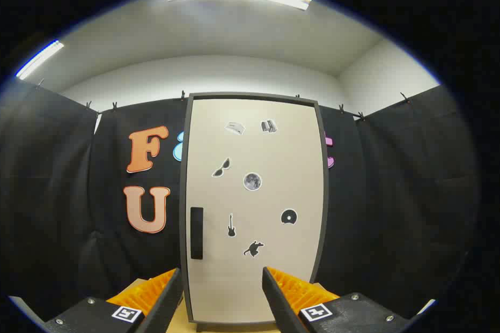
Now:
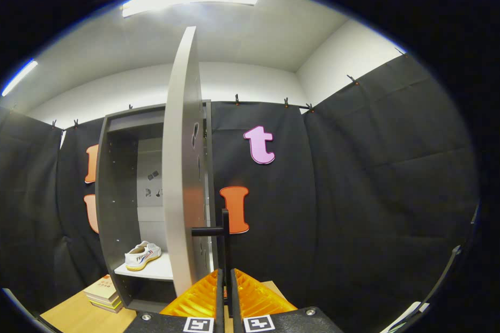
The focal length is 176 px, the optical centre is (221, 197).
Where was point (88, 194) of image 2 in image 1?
[129, 186]
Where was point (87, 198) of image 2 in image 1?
[127, 190]
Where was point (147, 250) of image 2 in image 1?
hidden
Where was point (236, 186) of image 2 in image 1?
hidden
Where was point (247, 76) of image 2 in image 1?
[292, 79]
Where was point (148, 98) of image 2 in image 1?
[197, 90]
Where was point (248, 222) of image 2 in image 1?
hidden
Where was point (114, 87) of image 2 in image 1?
[156, 74]
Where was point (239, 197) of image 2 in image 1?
hidden
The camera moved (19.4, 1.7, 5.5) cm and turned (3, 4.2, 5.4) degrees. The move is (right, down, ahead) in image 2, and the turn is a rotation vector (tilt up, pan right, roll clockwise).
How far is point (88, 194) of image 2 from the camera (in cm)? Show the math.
Same point in image 1: (129, 186)
Lens distortion: too large to triangulate
Depth ≈ 84.4 cm
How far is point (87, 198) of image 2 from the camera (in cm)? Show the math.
Same point in image 1: (127, 190)
Lens distortion: too large to triangulate
Depth ≈ 83.7 cm
